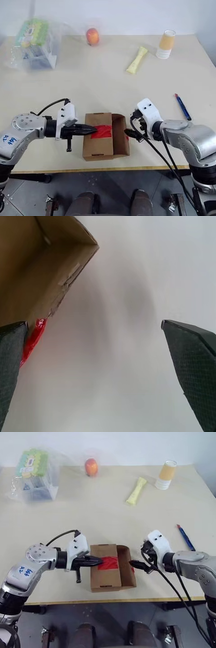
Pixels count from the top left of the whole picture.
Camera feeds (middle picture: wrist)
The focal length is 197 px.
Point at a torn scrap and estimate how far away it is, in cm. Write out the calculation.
Position in the image: (34, 337)
Opposite edges: (20, 364), (43, 318)
Span in the image = √((43 - 20)² + (364 - 318)²) = 51 px
True span ≈ 2.5 cm
Depth = focal length × true span / span in the image = 197 × 2.5 / 51 = 9.7 cm
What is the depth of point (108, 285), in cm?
13.8
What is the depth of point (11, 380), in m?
0.079
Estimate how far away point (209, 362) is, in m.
0.065
